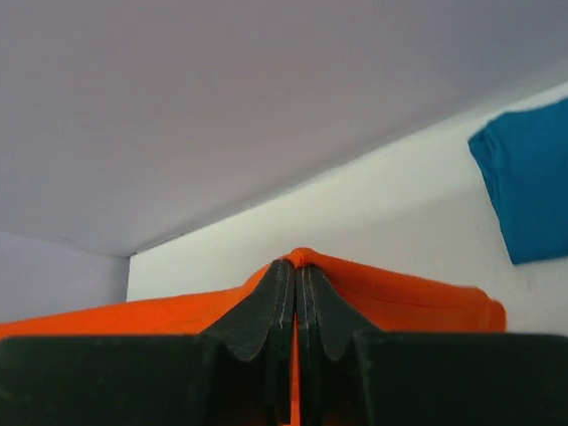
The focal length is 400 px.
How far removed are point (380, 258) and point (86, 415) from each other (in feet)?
1.975

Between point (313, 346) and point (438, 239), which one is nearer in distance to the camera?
point (313, 346)

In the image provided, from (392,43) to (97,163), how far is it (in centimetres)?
49.6

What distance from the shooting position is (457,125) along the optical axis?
59.9 centimetres

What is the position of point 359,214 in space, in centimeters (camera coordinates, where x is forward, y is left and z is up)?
(65.5, -12.6, -0.3)

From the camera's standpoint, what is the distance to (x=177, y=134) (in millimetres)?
610

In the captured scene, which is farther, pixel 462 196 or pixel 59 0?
pixel 462 196

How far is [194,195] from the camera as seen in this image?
78.8cm

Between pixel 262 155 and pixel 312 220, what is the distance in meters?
0.145

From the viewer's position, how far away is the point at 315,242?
27.24 inches

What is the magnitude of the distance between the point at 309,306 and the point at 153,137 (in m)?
0.573

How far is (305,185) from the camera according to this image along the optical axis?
748 millimetres

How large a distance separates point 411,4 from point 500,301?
14.64 inches

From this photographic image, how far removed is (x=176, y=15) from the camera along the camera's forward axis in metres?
0.427

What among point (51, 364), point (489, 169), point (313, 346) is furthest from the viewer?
point (489, 169)

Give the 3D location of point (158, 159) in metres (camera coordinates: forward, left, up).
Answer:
(0.668, 0.210, 0.090)

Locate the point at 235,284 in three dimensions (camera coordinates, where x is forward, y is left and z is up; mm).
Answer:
(773, 93, -140)

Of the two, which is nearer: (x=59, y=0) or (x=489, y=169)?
(x=59, y=0)

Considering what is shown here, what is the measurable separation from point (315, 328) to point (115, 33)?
18.28 inches

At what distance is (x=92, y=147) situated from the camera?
0.623 meters

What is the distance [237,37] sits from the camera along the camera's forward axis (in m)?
0.458

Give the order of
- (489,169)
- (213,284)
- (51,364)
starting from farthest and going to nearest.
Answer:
(213,284)
(489,169)
(51,364)

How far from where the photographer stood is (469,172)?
1.845ft
